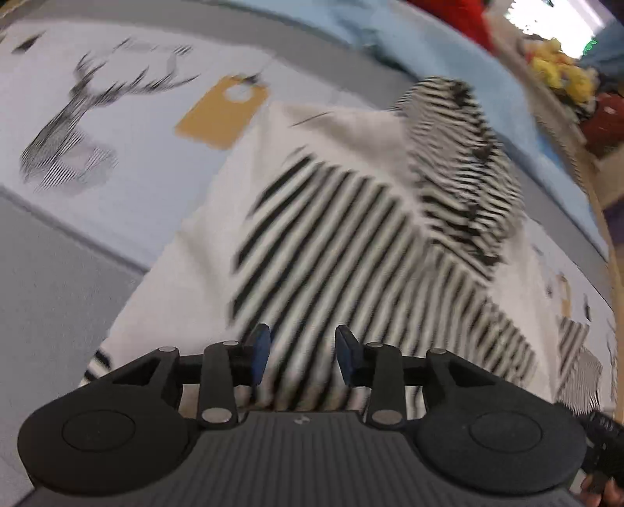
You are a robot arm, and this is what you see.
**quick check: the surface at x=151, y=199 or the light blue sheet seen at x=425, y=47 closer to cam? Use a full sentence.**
Of the surface at x=151, y=199 and the light blue sheet seen at x=425, y=47, the shallower in depth is the surface at x=151, y=199.

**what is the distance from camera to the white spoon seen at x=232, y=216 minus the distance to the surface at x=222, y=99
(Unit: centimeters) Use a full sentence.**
I can't answer that: there isn't a white spoon in the photo.

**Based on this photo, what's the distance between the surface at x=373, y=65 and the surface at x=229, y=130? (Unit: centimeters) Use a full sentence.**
distance from the surface at x=373, y=65 to the surface at x=229, y=130 is roughly 32.7 cm

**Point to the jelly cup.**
I don't see a jelly cup.

